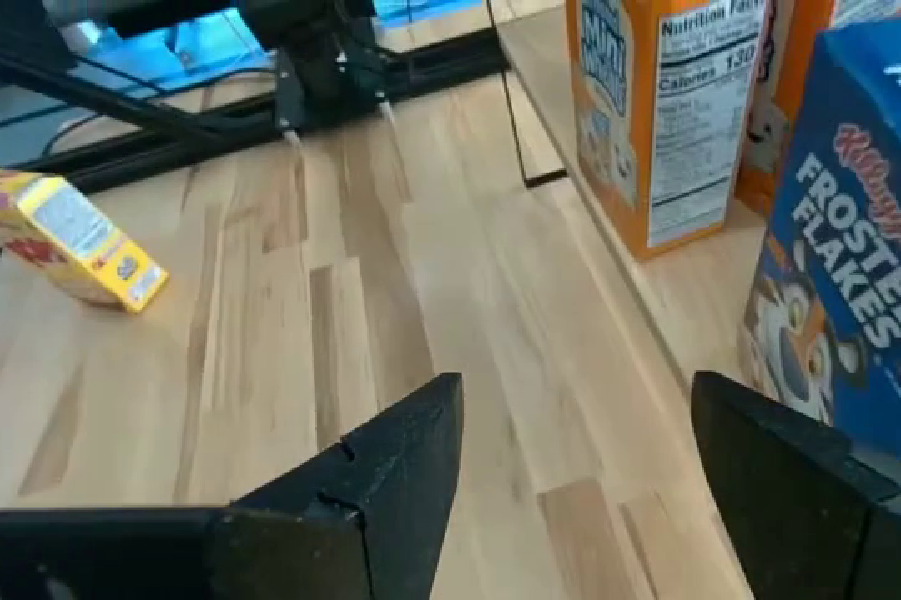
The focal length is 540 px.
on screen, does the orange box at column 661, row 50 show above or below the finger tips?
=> above
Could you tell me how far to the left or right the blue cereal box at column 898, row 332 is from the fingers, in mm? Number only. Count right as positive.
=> 59
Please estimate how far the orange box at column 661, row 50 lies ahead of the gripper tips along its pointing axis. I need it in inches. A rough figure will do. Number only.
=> 3
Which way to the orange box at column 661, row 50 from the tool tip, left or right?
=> right
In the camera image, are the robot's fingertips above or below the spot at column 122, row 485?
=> above
